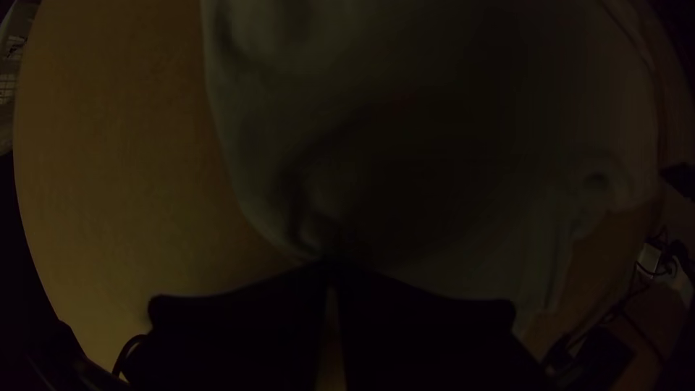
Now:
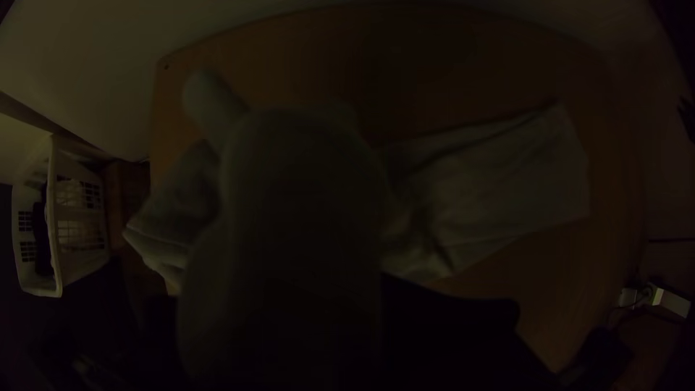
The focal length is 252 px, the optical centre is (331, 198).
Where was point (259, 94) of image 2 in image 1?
out of view
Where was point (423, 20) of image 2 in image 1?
out of view
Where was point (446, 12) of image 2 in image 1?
out of view
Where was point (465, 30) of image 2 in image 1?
out of view
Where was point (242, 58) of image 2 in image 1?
out of view
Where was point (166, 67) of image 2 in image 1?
out of view
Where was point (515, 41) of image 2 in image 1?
out of view
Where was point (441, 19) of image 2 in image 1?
out of view
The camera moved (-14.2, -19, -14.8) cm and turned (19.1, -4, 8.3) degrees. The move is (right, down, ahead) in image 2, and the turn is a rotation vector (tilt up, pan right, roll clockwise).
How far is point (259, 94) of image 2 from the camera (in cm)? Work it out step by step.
Match in image 1: out of view, so can't triangulate
Depth by eye ≈ 30.7 cm
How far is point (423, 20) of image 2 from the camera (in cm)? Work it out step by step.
Match in image 1: out of view, so can't triangulate
Depth by eye ≈ 31.4 cm
